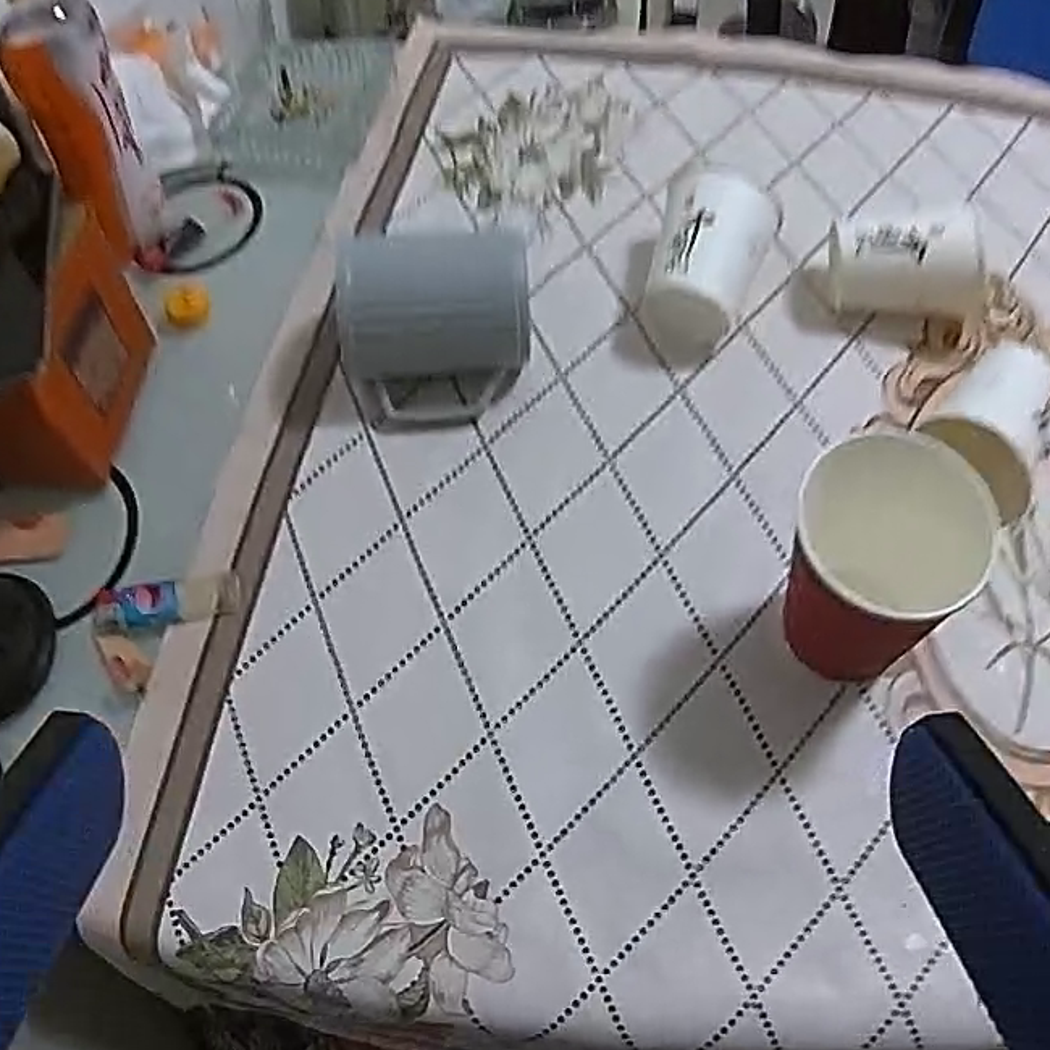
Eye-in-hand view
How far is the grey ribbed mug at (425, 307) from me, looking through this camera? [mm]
523 mm.
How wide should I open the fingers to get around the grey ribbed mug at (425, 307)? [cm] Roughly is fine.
10 cm.
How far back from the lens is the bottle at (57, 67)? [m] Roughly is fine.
0.53 m.
